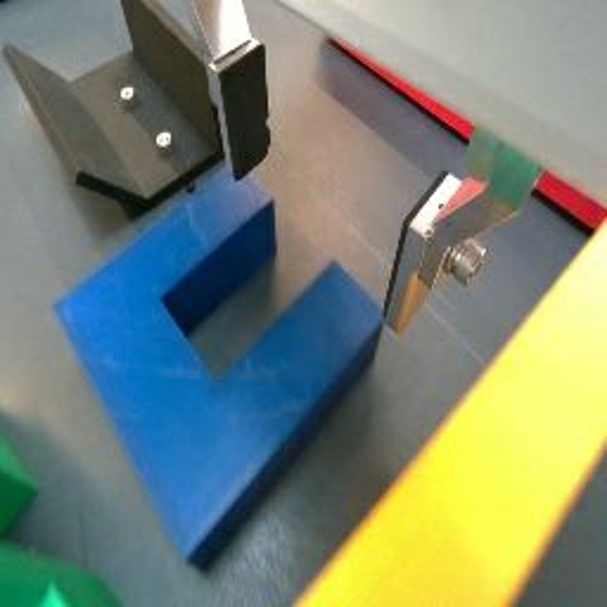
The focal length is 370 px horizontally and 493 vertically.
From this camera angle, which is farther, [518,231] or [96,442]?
[518,231]

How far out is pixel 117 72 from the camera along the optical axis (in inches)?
10.58

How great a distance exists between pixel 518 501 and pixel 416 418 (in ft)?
0.174

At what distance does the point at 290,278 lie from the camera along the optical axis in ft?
0.643

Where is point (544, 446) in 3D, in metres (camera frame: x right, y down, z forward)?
(0.081, 0.035, 0.120)

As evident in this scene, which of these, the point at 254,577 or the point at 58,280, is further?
the point at 58,280

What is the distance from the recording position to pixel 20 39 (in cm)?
30.2

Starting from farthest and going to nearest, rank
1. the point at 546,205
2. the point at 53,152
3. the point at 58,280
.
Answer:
1. the point at 53,152
2. the point at 546,205
3. the point at 58,280

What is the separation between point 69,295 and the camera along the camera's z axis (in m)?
0.156

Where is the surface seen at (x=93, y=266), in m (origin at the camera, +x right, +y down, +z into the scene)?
(-0.111, -0.015, 0.200)

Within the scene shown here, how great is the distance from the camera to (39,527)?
5.70 inches

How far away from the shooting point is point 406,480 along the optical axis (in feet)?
0.382

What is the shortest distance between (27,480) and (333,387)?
0.126 m

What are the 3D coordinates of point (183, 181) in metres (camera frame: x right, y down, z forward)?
(-0.069, -0.055, 0.224)

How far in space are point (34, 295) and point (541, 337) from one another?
0.237 m

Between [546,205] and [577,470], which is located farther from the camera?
[546,205]

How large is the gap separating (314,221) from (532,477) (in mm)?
139

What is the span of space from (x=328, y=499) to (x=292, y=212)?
0.397ft

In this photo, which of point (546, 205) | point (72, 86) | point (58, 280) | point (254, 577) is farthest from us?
point (72, 86)

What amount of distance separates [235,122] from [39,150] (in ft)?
0.552

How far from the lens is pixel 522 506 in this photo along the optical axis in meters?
0.112

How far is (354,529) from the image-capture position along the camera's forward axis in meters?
0.144

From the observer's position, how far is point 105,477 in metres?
0.153
